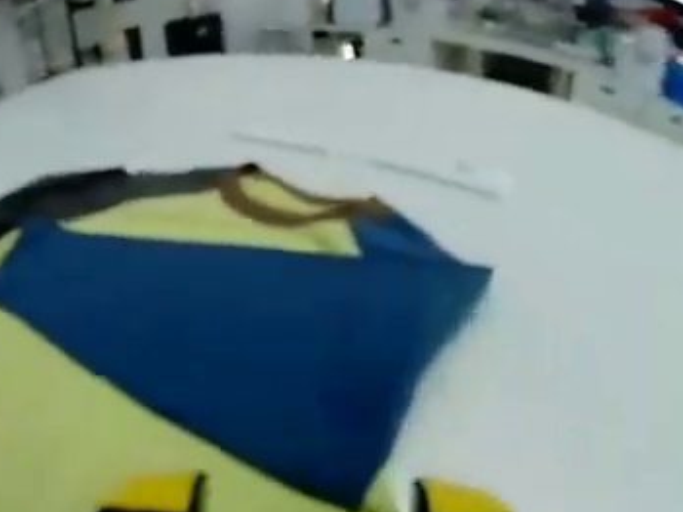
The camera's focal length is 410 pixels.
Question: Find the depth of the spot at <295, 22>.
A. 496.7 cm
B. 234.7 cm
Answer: B

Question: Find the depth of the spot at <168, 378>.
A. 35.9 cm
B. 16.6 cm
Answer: B

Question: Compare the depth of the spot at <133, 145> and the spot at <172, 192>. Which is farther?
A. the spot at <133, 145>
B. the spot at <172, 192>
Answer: A

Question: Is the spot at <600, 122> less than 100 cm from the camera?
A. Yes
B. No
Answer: A

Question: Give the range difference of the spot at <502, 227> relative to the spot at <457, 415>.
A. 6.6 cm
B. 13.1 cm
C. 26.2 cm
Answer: B

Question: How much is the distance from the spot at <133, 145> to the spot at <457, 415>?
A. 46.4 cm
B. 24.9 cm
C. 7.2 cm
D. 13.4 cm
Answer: A

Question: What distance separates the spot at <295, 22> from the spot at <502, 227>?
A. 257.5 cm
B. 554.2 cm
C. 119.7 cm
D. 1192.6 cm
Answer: A

